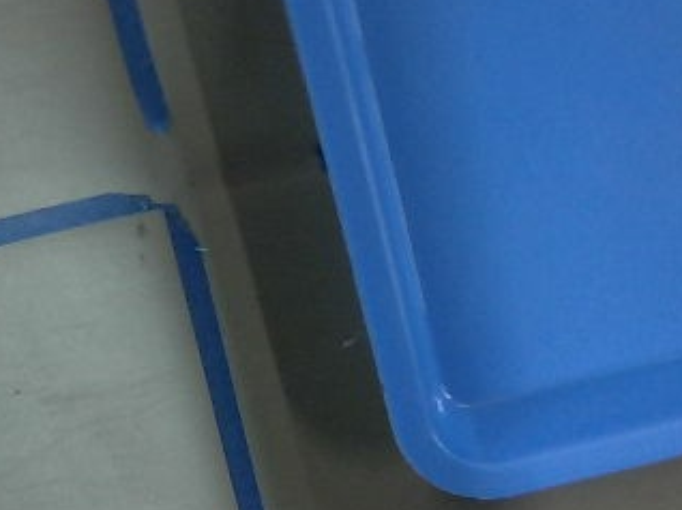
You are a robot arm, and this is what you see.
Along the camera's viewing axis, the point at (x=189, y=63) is 14in out.
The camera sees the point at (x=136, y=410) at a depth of 15in.
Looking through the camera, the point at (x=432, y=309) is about 16in away.
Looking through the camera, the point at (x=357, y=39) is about 14in away.
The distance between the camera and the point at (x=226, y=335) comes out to 15in.
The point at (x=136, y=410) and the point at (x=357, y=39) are 7in apart.
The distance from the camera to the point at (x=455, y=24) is 14in.
